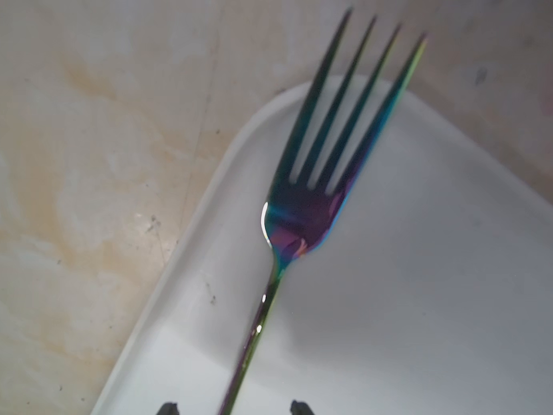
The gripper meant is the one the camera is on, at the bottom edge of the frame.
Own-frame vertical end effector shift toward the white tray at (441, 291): up
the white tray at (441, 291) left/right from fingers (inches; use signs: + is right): 2.5
